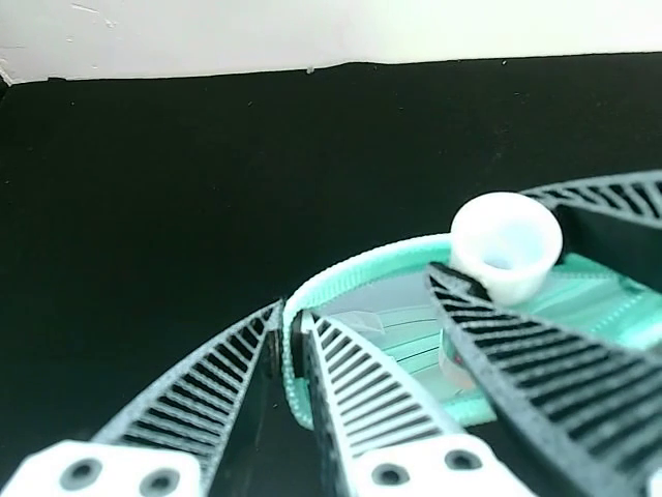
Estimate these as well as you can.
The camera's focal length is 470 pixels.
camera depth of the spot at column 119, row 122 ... 46cm
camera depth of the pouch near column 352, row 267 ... 16cm
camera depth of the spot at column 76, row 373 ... 36cm
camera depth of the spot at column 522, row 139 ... 37cm
